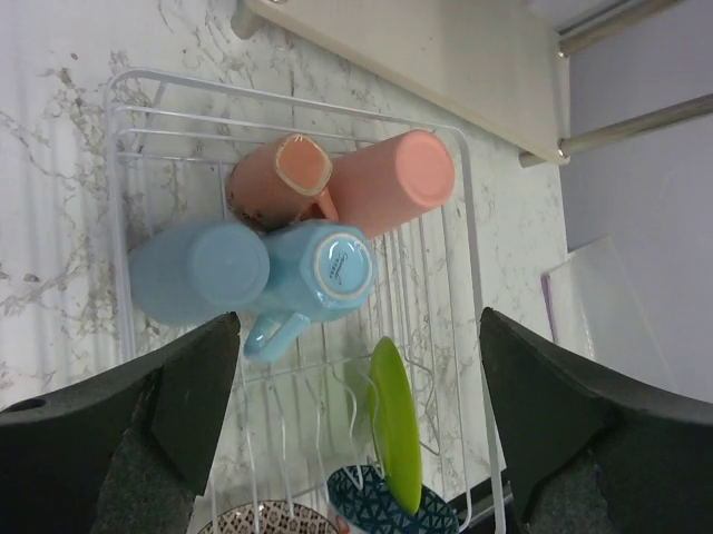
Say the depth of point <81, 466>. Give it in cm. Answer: 6.7
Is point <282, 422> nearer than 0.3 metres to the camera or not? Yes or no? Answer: No.
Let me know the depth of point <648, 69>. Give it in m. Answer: 0.676
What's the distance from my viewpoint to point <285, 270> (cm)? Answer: 29.1
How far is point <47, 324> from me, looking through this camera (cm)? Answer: 30.2
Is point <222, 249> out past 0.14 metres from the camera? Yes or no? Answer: Yes.
